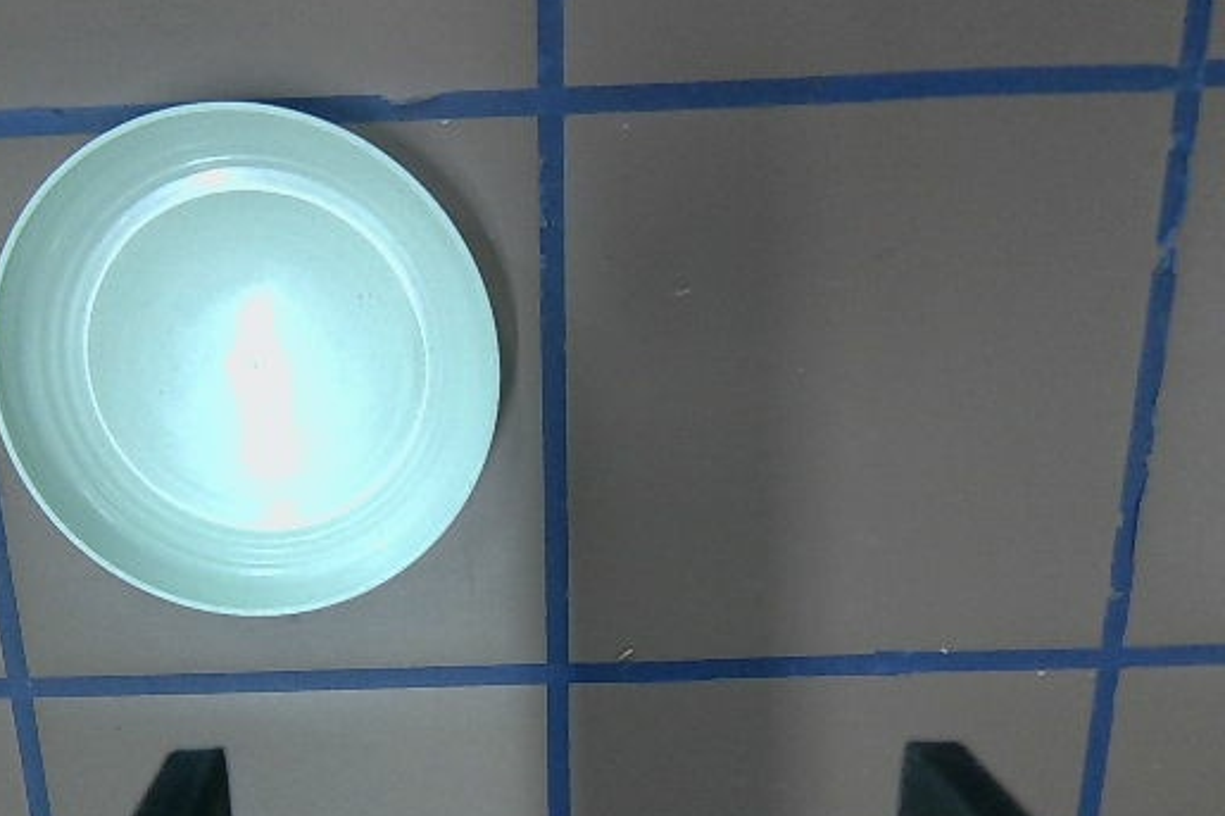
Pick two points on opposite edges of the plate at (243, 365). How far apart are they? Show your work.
Real size ≈ 19.6 cm
Edges: (242, 103), (242, 612)
Size in pixels = 612 - 103 = 509 px
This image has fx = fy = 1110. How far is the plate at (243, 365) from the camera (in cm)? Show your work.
Distance = focal length * real size / size in pixels = 1110 * 19.6 / 509 = 42.7 cm
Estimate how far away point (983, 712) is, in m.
0.487
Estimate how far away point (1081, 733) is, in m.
0.489
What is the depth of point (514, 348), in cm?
44.5
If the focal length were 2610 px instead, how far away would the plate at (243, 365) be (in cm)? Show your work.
Distance = focal length * real size / size in pixels = 2610 * 19.6 / 509 = 100.5 cm
